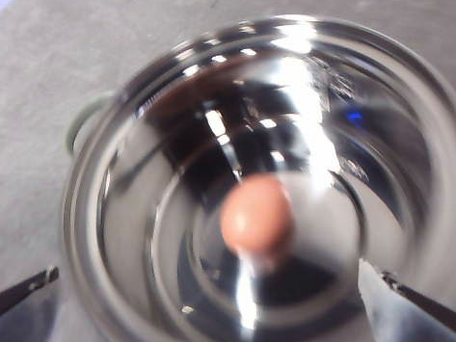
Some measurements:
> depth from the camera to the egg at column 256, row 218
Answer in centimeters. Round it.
28 centimeters
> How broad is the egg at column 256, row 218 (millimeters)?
49 millimeters
